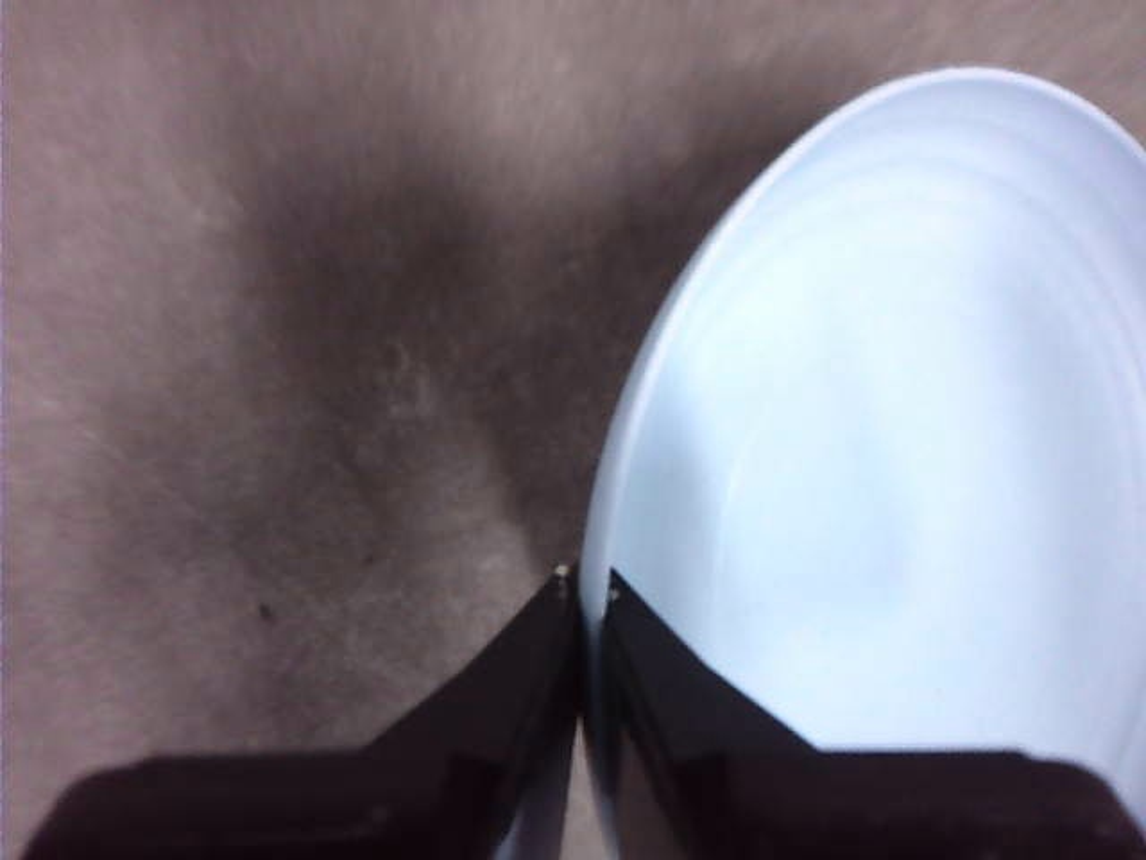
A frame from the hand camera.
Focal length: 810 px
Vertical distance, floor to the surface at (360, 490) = 0 mm
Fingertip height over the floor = 103 mm
